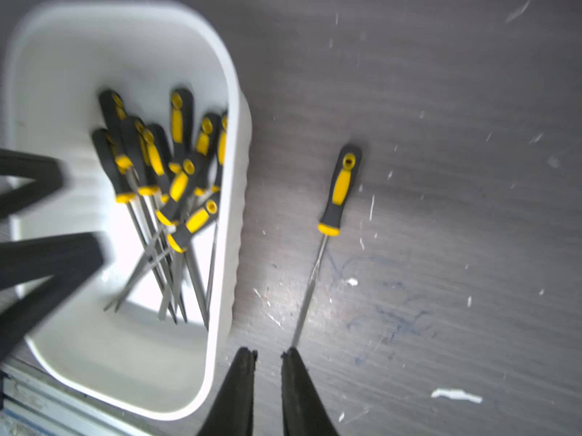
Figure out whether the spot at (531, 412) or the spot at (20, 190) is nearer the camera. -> The spot at (20, 190).
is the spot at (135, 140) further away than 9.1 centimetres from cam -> yes
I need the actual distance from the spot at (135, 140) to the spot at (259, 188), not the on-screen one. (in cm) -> I'd say 10.6 centimetres.
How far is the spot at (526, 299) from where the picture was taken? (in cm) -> It's about 18.0 centimetres away.
